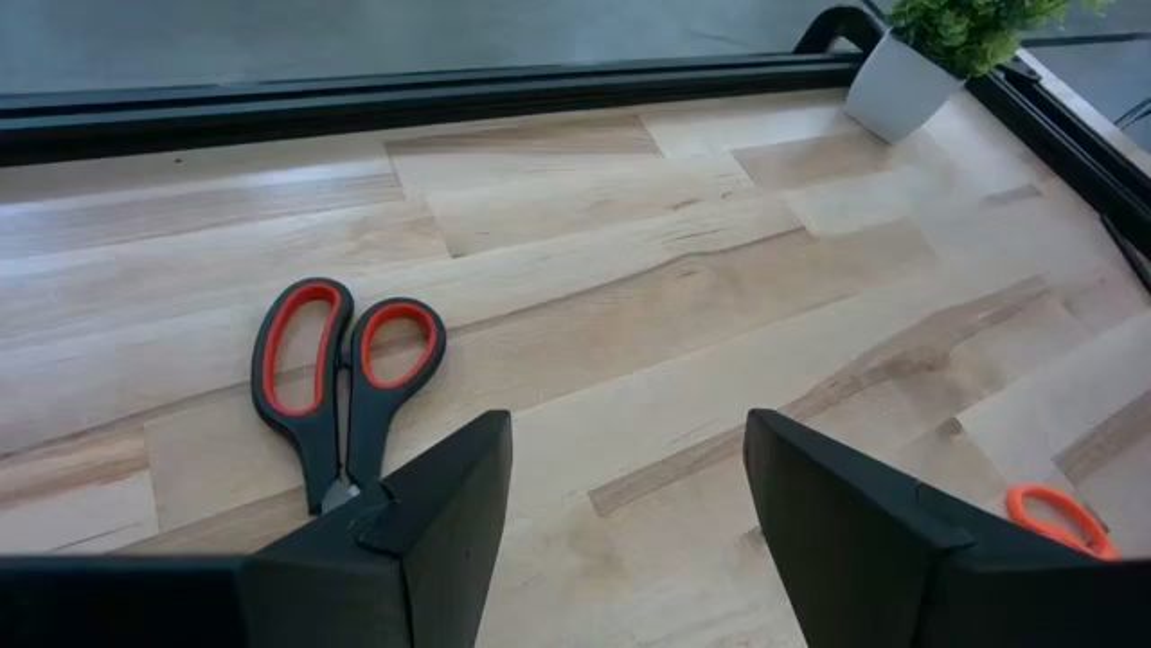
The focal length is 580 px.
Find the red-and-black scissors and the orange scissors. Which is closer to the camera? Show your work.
Red-and-black scissors: pixel (310, 423), depth ≈ 22.2 cm
Orange scissors: pixel (1069, 503), depth ≈ 31.2 cm
Comparison: 22.2 < 31.2
Closer to the camera: red-and-black scissors
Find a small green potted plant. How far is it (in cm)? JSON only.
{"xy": [954, 36], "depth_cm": 39.8}
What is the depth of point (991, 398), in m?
0.35
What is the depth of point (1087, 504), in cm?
32.3
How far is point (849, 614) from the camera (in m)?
0.07
